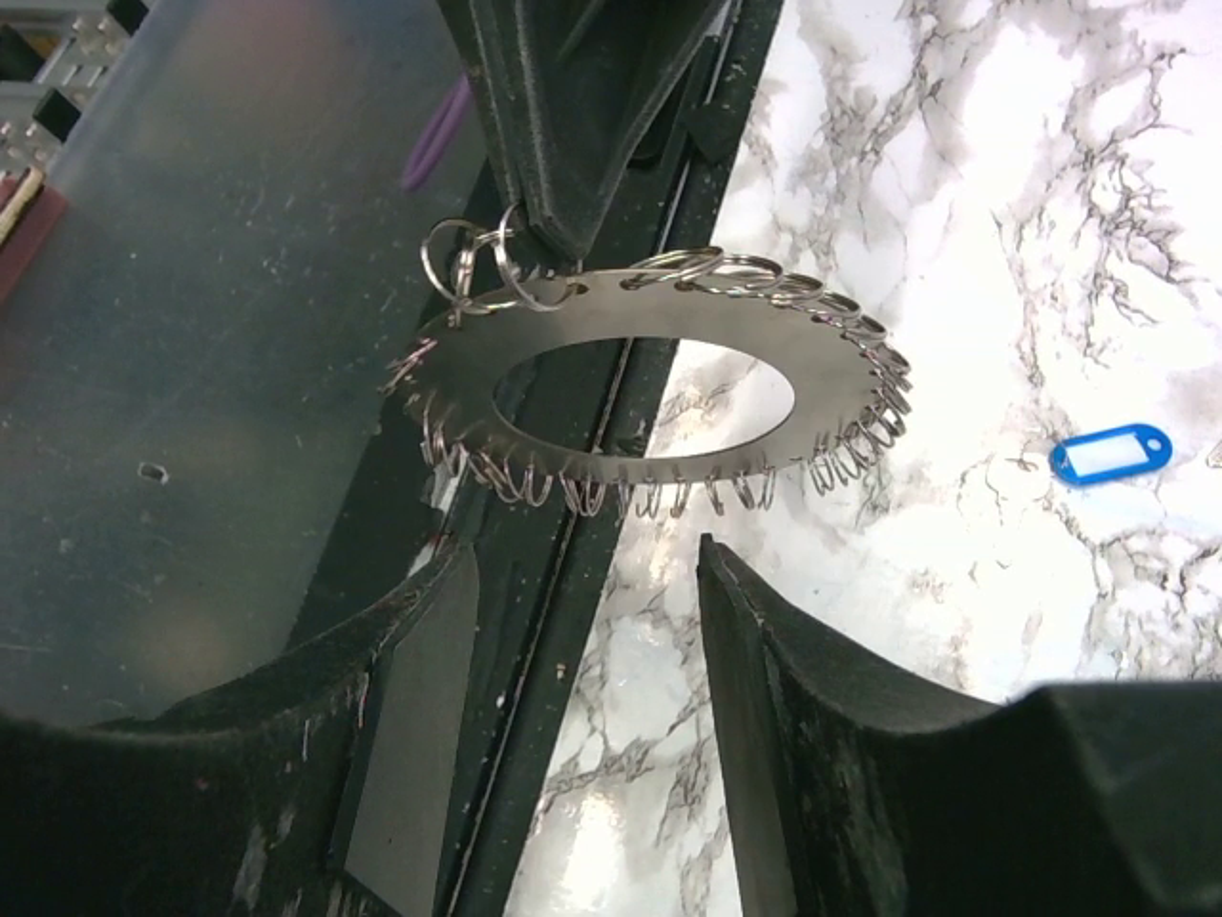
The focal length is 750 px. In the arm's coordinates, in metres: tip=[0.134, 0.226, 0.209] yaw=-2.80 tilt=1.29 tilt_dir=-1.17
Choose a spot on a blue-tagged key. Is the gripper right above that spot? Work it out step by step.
Blue-tagged key: pixel (1131, 449)
Spot straight below the gripper: (695, 684)
Offset right in the picture: about 0.194 m
Offset up in the picture: about 0.090 m
Picture right, in the arm's axes = (cos(yaw), sin(yaw)) = (cos(-2.80), sin(-2.80)) = (-0.942, -0.335)
Picture up, in the arm's axes = (-sin(yaw), cos(yaw)) = (0.335, -0.942)
Move = offset right * picture right + offset up * picture up = 0.194 * (-0.942, -0.335) + 0.090 * (0.335, -0.942) = (-0.153, -0.150) m
New position = tip + move = (0.134, 0.226) + (-0.153, -0.150) = (-0.019, 0.076) m
Distance to move = sqrt((-0.153)^2 + (-0.150)^2) = 0.214 m
Lined up (within 0.02 m)? 0.214 >= 0.02, so no
